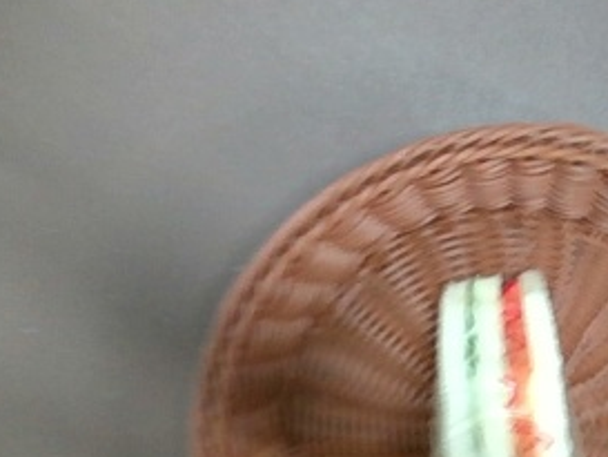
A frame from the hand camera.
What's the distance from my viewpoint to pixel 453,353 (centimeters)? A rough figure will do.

38 cm

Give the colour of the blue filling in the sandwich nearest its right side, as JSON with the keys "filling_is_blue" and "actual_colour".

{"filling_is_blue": false, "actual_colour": "red"}

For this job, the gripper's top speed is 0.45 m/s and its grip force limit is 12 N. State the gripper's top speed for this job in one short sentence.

The gripper's top speed is 0.45 m/s.

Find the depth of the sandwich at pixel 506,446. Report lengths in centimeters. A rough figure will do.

34 cm

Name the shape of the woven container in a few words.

Round, like a bowl

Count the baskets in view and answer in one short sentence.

There is one basket in view.

